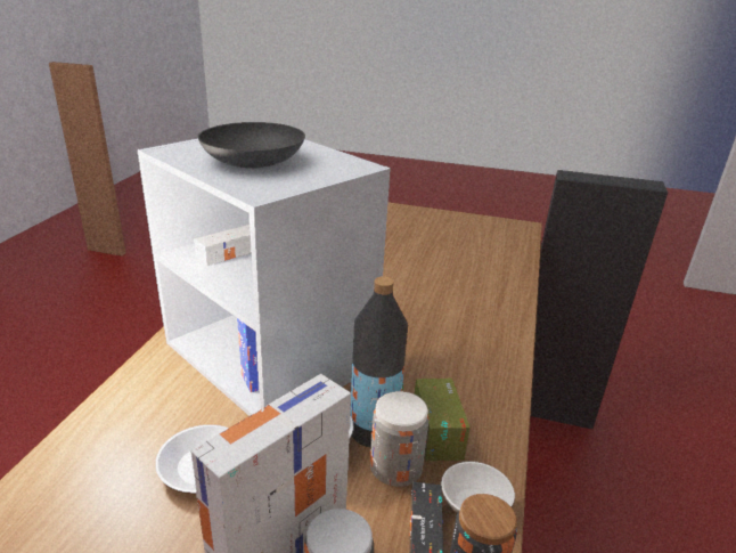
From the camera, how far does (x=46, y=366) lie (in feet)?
8.041

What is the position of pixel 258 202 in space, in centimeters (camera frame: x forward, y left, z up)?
(88.0, 16.4, 11.0)

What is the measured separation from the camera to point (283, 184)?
3.130 feet

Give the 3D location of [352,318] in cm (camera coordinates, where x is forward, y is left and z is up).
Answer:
(112.7, 3.0, -8.0)

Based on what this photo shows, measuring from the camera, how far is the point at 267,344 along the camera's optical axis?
0.986 metres

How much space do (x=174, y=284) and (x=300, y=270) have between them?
15.31 inches

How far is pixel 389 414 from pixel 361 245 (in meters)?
0.310

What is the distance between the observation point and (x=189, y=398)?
1.128 meters

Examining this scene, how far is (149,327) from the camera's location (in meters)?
2.749

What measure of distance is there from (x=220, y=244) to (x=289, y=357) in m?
0.273

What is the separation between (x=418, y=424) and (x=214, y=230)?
62.3cm

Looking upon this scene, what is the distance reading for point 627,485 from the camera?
6.743 ft

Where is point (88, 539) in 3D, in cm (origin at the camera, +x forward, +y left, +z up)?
(84.0, 41.1, -38.6)

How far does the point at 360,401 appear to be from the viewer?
39.46 inches

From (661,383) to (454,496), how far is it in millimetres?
1971

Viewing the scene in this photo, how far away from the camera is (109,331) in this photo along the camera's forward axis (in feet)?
8.882

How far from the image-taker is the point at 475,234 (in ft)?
6.177
